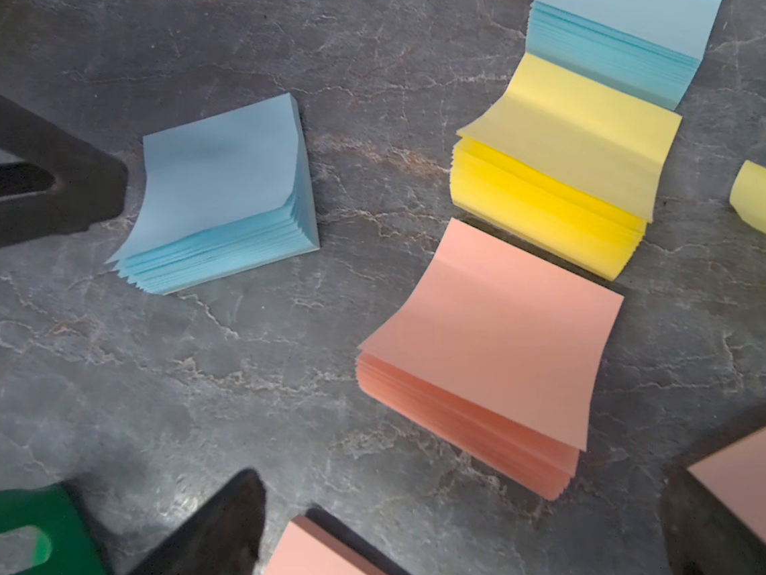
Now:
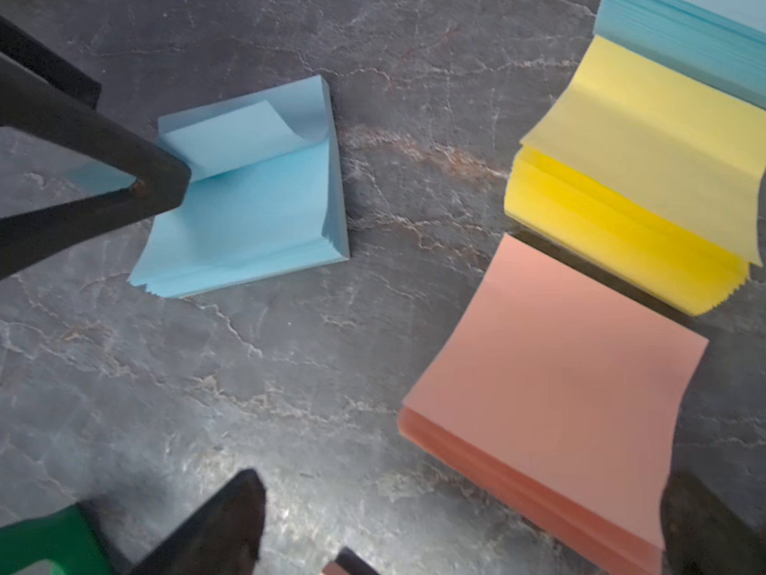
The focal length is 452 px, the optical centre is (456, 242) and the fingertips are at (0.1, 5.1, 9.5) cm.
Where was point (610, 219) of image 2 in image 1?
[539, 197]
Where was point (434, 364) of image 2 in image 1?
[388, 323]
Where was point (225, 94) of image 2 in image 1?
[206, 112]
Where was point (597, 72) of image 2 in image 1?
[527, 81]
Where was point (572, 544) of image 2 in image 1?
[513, 473]
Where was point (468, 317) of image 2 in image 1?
[419, 289]
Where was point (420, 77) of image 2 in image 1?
[379, 92]
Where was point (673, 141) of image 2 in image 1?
[591, 135]
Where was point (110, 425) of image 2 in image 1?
[94, 408]
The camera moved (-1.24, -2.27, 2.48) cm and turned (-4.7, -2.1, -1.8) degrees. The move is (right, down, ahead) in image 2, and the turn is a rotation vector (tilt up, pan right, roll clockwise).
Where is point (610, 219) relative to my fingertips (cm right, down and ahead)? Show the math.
Same point in image 1: (539, 197)
Lens distortion: small
With the camera's turn undone = (539, 197) rotated by (4.7, 2.1, 1.8) degrees = (559, 162)
Disparity in y = 162 − 219 = -57 px
Pixels from centre = 162 − 242 = -80 px
Depth = (focal length × move down − pixels from centre × move ahead) / disparity = (452 × (-2.27) − (-80) × 2.48) / (-57) = (-1026.04 − (-198.4)) / (-57) = -827.64 / (-57) = 14.5 cm
Right of the camera = (x − centre x) × depth / focal length = (610 − 456) × 14.5 / 452 = 4.9 cm
Down from the camera = (y − centre y) × depth / focal length = (219 − 242) × 14.5 / 452 = -0.7 cm
From the fingertips = (right, down, depth) − fingertips = (4.9, -0.7, 14.5) − (0.1, 5.1, 9.5) = (4.8, -5.8, 5.0) cm
Between the fingers? no
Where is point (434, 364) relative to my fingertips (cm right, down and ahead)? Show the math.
Same point in image 1: (388, 323)
Lens distortion: small
With the camera's turn undone = (388, 323) rotated by (4.7, 2.1, 1.8) degrees = (404, 283)
Disparity in y = 283 − 364 = -81 px
Pixels from centre = 283 − 242 = 41 px
Depth = (focal length × move down − pixels from centre × move ahead) / disparity = (452 × (-2.27) − 41 × 2.48) / (-81) = (-1026.04 − 101.68) / (-81) = -1127.72 / (-81) = 13.9 cm
Right of the camera ≈ -0.7 cm
Down from the camera ≈ 3.5 cm
From the fingertips = (right, down, depth) − fingertips = (-0.7, 3.5, 13.9) − (0.1, 5.1, 9.5) = (-0.8, -1.6, 4.4) cm
Between the fingers? no
